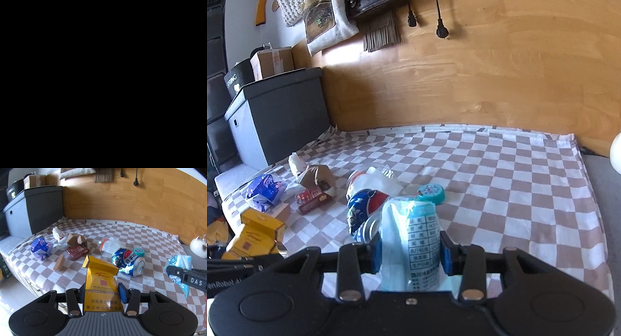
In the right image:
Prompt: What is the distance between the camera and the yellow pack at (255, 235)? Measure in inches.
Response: 6.5 inches

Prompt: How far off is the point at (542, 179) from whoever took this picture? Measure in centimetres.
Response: 35.3 centimetres

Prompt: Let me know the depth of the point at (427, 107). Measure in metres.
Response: 0.651 metres

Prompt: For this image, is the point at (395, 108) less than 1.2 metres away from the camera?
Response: Yes

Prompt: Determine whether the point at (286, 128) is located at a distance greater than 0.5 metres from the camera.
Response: Yes

